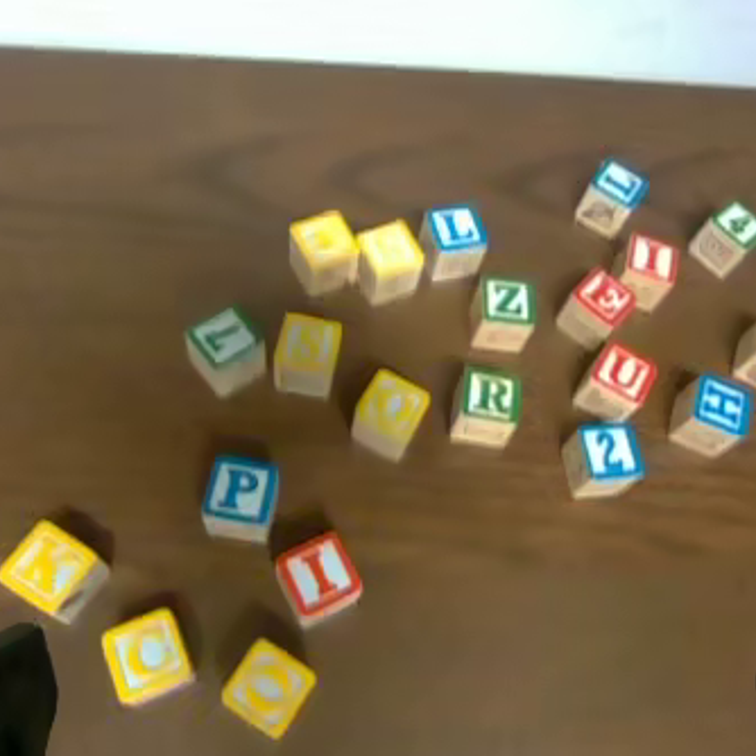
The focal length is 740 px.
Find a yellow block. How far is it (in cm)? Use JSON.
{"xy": [148, 657], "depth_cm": 30.3}
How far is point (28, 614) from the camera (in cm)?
33.1
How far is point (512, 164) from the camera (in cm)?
48.8
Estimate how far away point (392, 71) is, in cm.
50.7
